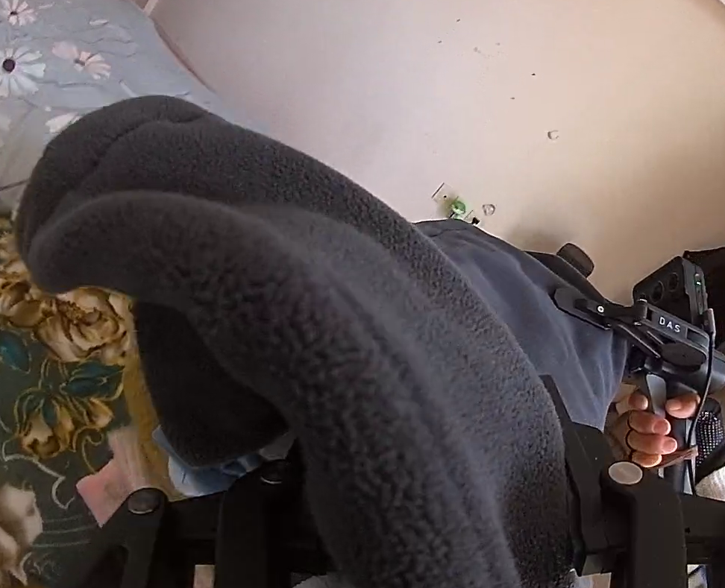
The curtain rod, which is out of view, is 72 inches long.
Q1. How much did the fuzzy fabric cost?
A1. Can't tell from the photo

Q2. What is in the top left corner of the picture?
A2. Light fabric with a flower print

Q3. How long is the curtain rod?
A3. 72 inches

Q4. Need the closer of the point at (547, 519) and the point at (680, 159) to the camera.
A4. the point at (547, 519)

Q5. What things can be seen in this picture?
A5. Dark fleecy fabric, floral fabrics, a hand, black gripper devices, a pale wall

